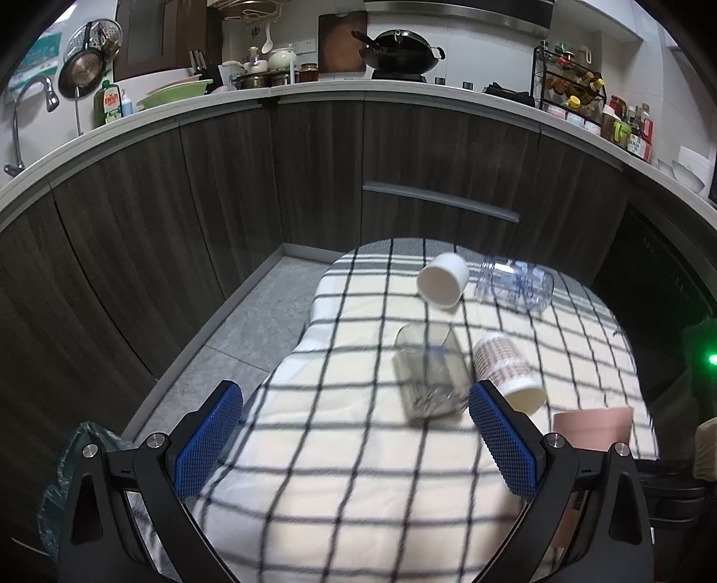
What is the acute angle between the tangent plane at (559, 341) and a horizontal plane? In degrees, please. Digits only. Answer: 0
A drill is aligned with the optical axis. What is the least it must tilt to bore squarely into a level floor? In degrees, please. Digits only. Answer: 50
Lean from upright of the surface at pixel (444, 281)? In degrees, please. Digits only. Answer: 4
